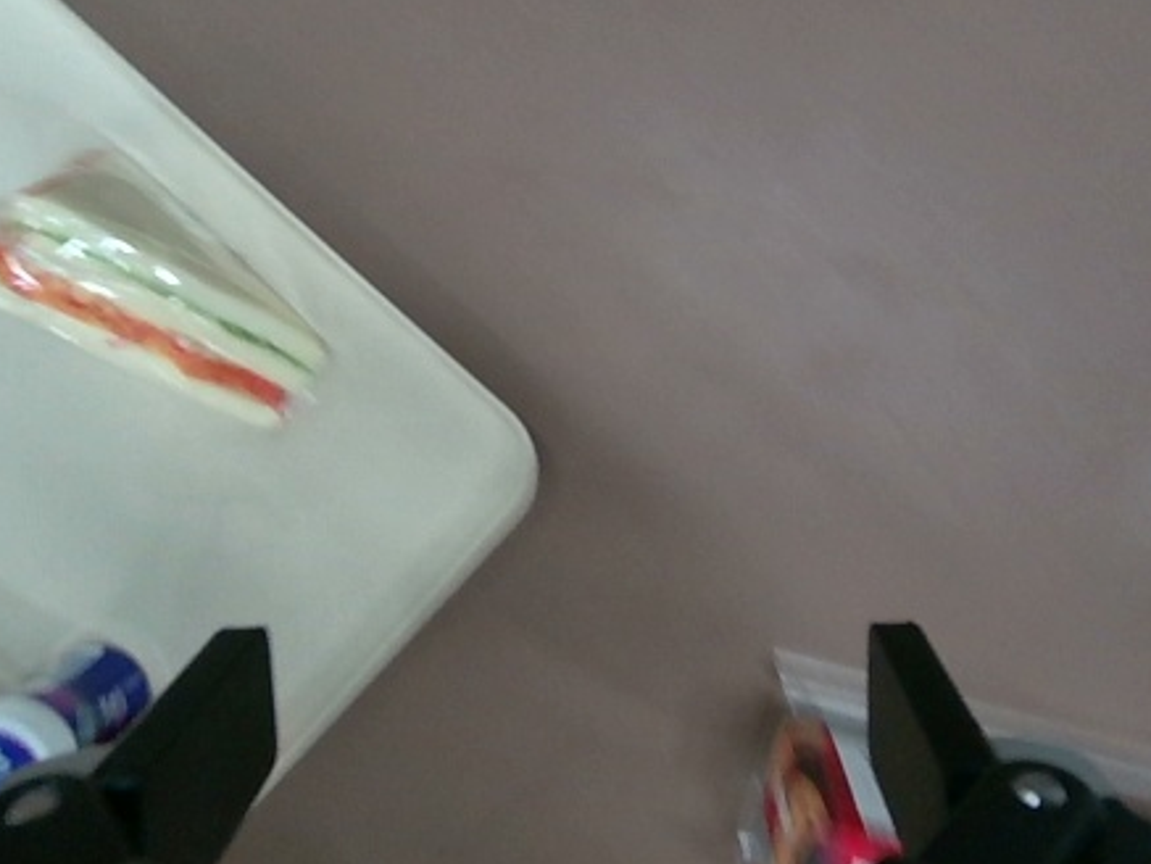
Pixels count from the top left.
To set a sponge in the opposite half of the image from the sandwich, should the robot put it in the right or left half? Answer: Right
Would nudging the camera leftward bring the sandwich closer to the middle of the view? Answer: Yes
